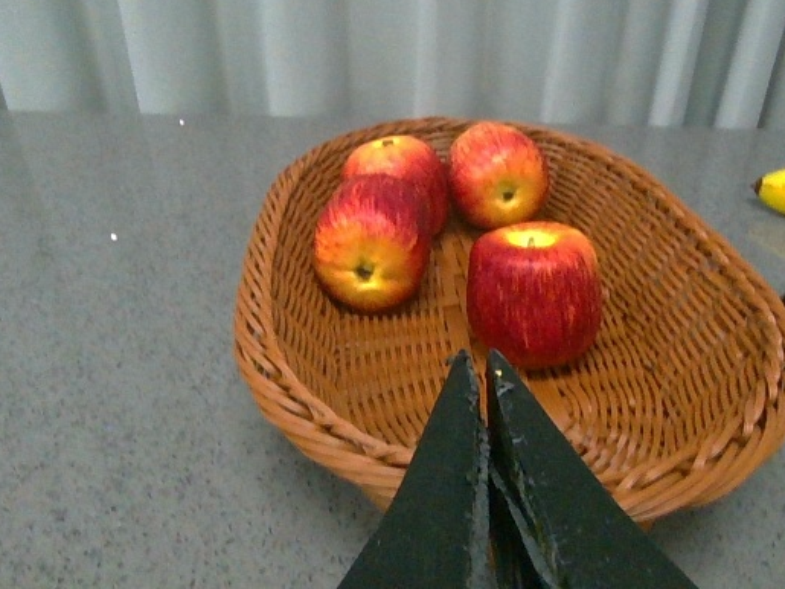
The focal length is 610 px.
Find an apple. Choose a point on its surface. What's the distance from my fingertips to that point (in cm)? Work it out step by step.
Where the fingertips would meet: pixel (464, 360), depth ≈ 10.2 cm
Apple: pixel (531, 276), depth ≈ 26.9 cm
Ahead = object depth - fingertip depth = 26.9 - 10.2 = 16.7 cm
Right of the fingertips ≈ 4.4 cm
Down from the fingertips ≈ -0.1 cm
Total distance = √(ahead² + right² + down²) = √(16.7² + 4.4² + (-0.1)²) = 17.3 cm
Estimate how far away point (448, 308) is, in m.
0.352
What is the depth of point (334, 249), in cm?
31.6
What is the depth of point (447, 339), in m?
0.324
